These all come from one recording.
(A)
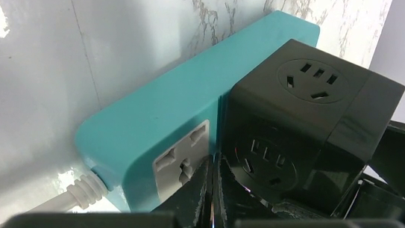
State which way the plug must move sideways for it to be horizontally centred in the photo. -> left
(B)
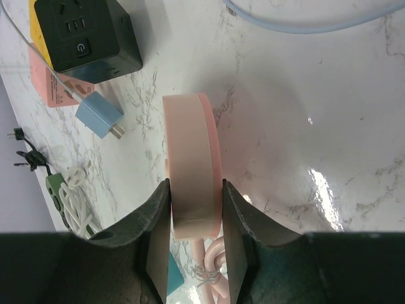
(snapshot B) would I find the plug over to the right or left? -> left
